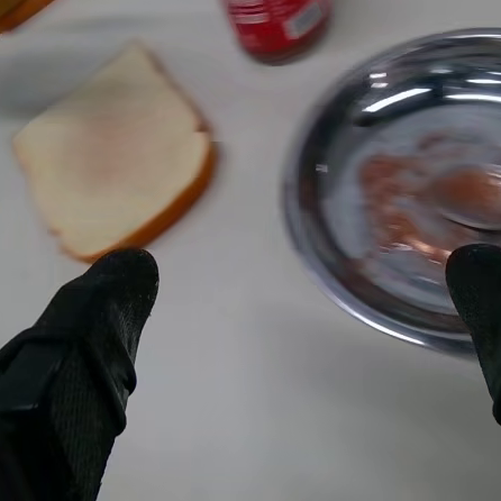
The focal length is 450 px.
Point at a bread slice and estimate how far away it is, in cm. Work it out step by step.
Pixel: (117, 158)
Edges: (43, 218), (189, 103)
Apparent span = √((189 − 43)² + (218 − 103)²) = 186 px
True span ≈ 10.2 cm
Distance from the camera = focal length × true span / apparent span = 450 × 10.2 / 186 = 24.7 cm
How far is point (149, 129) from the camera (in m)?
0.244
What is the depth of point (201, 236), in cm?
21.8
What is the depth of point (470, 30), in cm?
19.6
